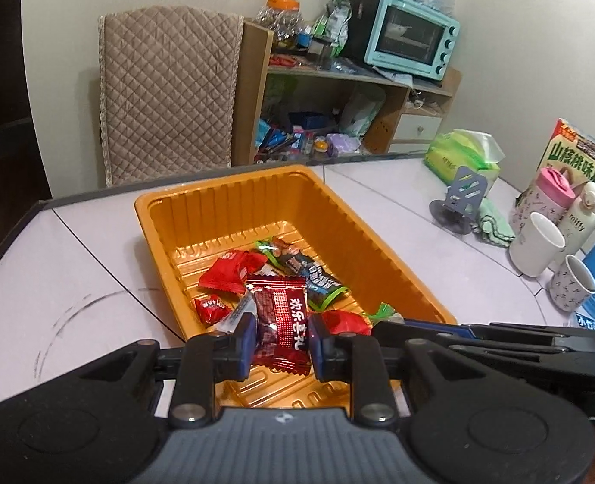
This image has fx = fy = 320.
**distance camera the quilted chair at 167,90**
83.8 cm.

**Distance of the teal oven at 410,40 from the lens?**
102.7 cm.

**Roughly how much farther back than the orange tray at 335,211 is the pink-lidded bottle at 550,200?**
9.7 cm.

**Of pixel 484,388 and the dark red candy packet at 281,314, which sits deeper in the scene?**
The dark red candy packet at 281,314.

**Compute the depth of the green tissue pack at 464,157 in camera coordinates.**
56.1 cm.

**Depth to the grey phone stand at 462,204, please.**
47.0 cm.

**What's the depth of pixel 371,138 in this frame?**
127.6 cm.

